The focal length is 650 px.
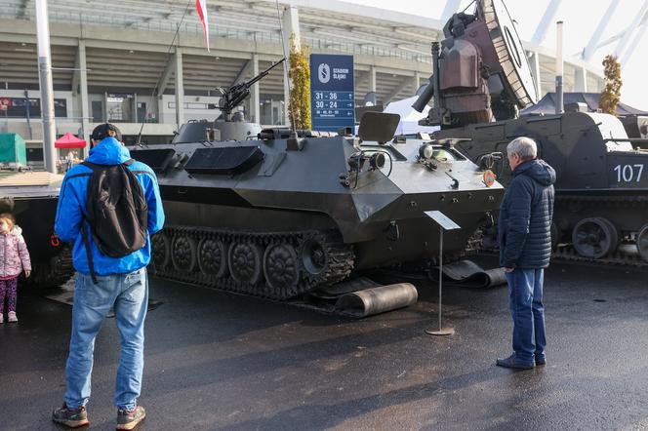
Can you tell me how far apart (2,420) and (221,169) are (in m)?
4.47

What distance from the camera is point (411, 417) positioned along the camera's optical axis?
4.40 m

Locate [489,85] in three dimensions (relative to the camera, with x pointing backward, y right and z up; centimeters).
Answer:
(-1349, 343, 270)

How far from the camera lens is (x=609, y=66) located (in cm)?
2525

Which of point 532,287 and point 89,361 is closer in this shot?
point 89,361

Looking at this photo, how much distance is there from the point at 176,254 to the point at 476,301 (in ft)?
14.1

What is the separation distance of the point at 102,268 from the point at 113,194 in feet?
1.51

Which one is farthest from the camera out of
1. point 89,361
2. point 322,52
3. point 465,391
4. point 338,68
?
point 322,52

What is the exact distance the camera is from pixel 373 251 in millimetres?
7652

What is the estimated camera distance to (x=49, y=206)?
7258 mm

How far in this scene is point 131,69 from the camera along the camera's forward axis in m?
39.2

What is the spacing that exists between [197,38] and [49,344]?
3454 centimetres

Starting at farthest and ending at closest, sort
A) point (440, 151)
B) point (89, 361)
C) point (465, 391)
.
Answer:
point (440, 151), point (465, 391), point (89, 361)

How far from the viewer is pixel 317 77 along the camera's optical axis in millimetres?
14898

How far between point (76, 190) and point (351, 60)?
11.9 m

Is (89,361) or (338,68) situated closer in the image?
(89,361)

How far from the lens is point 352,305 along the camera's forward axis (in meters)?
7.35

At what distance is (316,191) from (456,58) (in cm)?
720

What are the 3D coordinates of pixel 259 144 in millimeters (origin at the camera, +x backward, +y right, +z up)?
(-8258, -824, 898)

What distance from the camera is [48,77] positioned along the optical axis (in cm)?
1313

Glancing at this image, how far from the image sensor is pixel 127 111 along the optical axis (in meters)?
41.7

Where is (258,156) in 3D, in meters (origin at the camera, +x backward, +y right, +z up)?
(-8.15, -0.83, 0.74)
